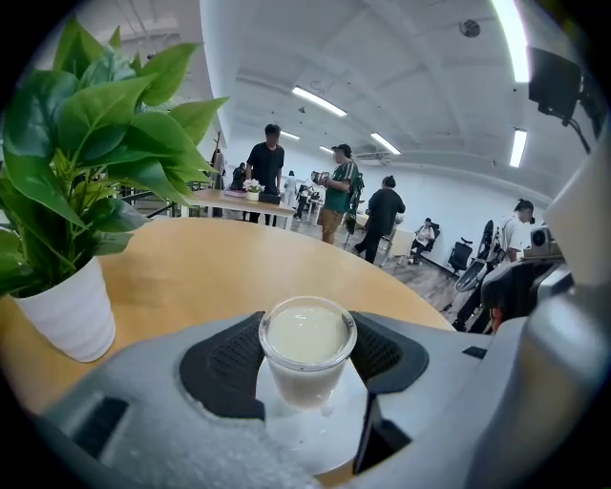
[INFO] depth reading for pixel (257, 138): 4.79 meters
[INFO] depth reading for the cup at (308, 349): 0.07 meters
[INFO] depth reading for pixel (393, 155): 4.20 meters
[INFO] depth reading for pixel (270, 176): 1.90 meters
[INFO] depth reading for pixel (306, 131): 4.64 meters
